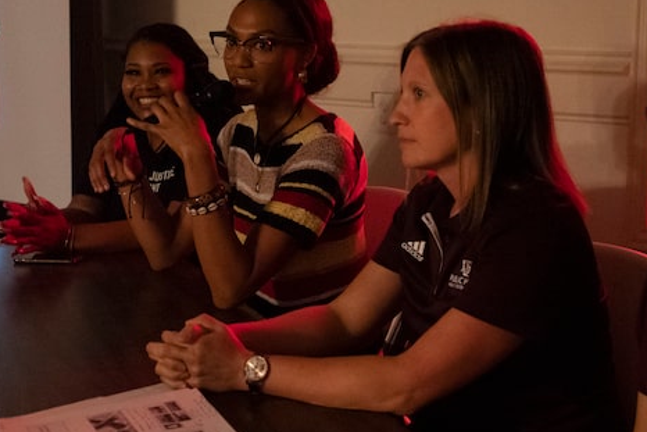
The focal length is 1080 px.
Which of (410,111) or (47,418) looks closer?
(47,418)

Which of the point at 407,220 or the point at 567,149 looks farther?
the point at 567,149

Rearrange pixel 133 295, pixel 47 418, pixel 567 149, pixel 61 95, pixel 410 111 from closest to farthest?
pixel 47 418, pixel 410 111, pixel 133 295, pixel 567 149, pixel 61 95

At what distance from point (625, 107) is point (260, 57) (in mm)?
1220

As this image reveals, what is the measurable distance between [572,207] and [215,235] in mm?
679

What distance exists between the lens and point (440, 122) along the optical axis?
65.7 inches

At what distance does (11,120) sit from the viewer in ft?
13.3

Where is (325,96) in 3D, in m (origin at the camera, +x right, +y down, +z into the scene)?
(0.01, -0.40, 3.59)

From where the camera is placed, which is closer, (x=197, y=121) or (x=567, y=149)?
(x=197, y=121)

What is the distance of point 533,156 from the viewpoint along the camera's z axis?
5.49ft

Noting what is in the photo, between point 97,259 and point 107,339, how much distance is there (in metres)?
0.55

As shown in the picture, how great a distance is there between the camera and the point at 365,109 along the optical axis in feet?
11.6

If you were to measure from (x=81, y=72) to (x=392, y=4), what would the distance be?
1258mm

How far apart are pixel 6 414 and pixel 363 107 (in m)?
2.24

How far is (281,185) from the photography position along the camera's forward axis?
213 cm

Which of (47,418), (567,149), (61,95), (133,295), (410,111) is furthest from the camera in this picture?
(61,95)

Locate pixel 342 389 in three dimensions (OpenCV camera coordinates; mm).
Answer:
(25, 242, 1534)

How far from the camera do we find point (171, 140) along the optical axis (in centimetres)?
209

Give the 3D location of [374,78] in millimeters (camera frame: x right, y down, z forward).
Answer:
(162, -442, 3475)

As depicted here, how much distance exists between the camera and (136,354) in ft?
5.58

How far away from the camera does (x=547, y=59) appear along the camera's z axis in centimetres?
305

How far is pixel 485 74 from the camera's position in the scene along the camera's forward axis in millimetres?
1643

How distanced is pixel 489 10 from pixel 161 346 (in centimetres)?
189
